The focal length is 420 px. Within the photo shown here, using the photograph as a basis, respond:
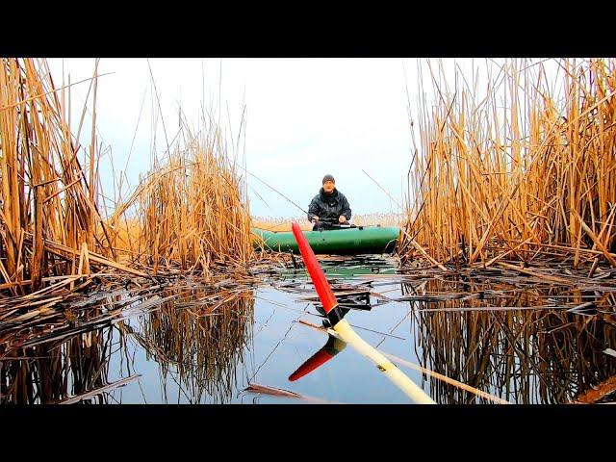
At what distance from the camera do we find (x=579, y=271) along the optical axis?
1.82m

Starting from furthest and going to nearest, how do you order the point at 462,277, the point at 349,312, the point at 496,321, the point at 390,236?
the point at 390,236
the point at 462,277
the point at 349,312
the point at 496,321

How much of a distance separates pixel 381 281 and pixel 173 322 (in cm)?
117

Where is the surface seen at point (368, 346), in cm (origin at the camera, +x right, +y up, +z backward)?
(11, -22, -78)

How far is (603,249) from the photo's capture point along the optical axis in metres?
1.69

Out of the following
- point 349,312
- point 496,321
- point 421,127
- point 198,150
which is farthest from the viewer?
point 198,150

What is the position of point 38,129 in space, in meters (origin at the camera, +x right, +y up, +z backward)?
(-0.93, 0.35, -1.45)

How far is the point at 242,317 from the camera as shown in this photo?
1.34m

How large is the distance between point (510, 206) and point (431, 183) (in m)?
0.45

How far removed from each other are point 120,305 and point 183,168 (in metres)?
1.56

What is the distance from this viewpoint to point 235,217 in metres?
3.28

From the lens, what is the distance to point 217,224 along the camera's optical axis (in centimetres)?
308

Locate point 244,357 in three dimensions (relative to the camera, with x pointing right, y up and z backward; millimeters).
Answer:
(-136, -273, -902)

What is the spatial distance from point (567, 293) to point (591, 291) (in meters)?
0.08

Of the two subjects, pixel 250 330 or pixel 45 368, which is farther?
pixel 250 330

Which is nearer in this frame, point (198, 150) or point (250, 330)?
point (250, 330)

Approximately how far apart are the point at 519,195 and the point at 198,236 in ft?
6.34

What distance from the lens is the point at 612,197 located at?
1874 mm

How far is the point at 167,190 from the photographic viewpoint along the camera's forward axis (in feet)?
9.18

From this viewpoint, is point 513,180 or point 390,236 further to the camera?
point 390,236

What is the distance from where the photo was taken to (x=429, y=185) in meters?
2.50

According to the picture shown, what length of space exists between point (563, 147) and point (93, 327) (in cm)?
223

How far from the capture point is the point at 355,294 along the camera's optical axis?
65.8 inches
